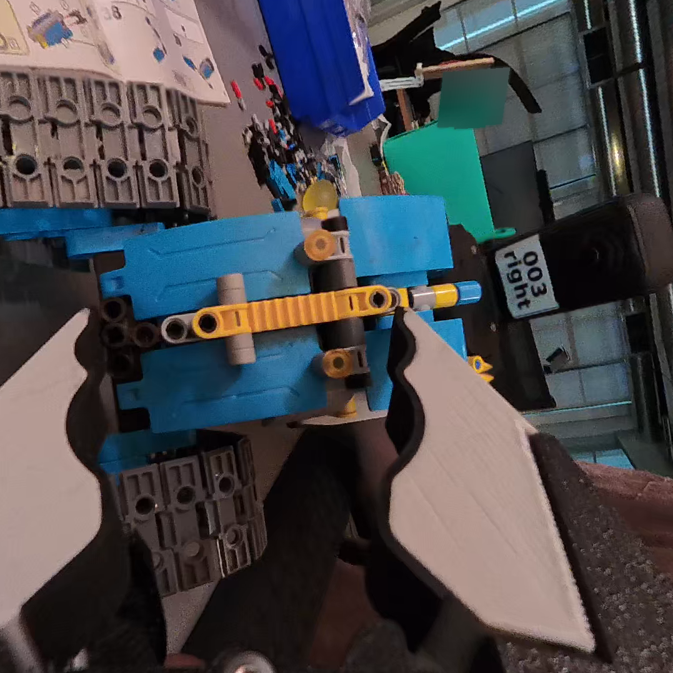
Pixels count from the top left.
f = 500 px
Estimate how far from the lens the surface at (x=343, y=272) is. It's about 14 centimetres away.
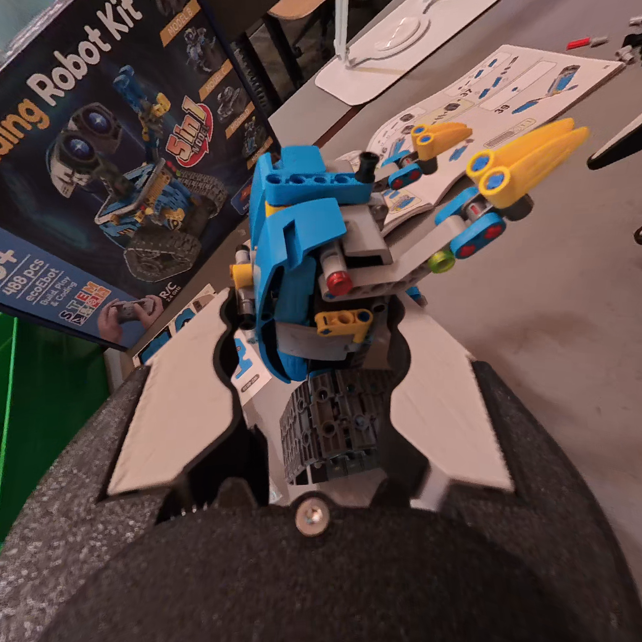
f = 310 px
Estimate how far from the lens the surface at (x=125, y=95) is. It's about 26 centimetres away.
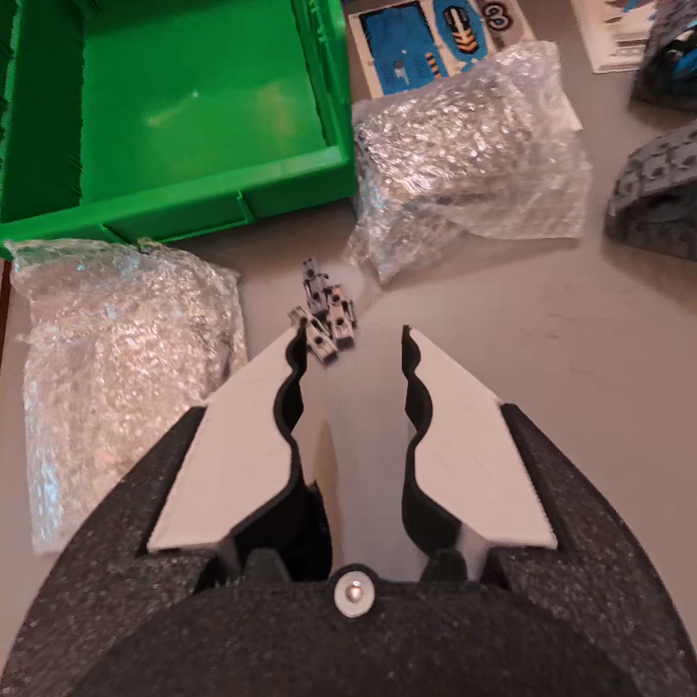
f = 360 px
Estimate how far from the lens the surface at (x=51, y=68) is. It's about 28 centimetres away.
